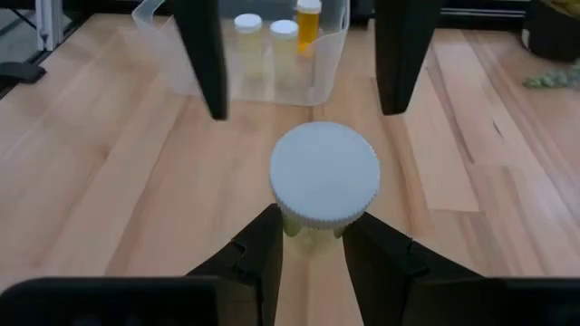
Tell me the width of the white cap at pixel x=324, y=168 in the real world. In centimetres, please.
Approx. 2.6 centimetres.
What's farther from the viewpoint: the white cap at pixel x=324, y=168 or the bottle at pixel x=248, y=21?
The bottle.
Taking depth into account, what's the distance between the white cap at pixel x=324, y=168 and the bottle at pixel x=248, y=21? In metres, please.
Approx. 0.265 metres.
